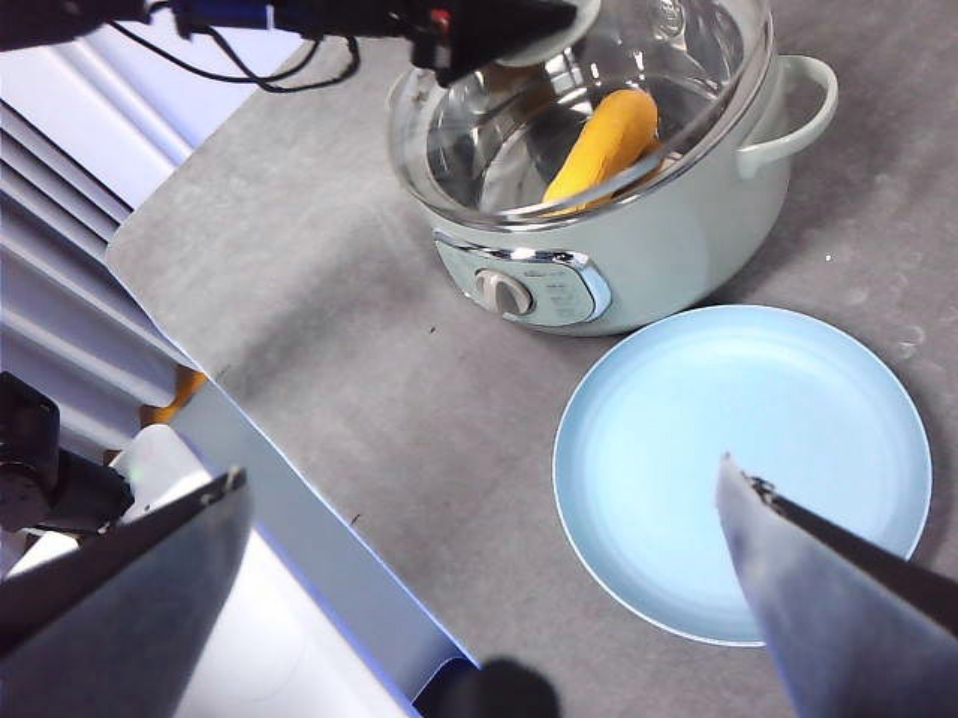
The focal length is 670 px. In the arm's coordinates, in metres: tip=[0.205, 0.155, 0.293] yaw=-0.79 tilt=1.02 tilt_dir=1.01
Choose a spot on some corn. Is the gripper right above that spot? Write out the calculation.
Corn: pixel (602, 142)
Going straight down, the gripper lands at: (666, 702)
Error right in the image ≈ 0.015 m, after correcting for the viewing angle (in raw pixels, the point is left of the landing spot)
Error up in the image ≈ 0.323 m
Image right, in the arm's axes = (cos(yaw), sin(yaw)) = (cos(-0.79), sin(-0.79)) = (0.704, -0.710)
Image up, in the arm's axes = (-sin(yaw), cos(yaw)) = (0.710, 0.704)
Move = error right * image right + error up * image up = 0.015 * (0.704, -0.710) + 0.323 * (0.710, 0.704) = (0.240, 0.217) m
Goal = tip + move = (0.205, 0.155) + (0.240, 0.217) = (0.445, 0.372) m
Length of the move = sqrt(0.240^2 + 0.217^2) = 0.324 m
Lined up (within 0.02 m)? 0.324 >= 0.02, so no
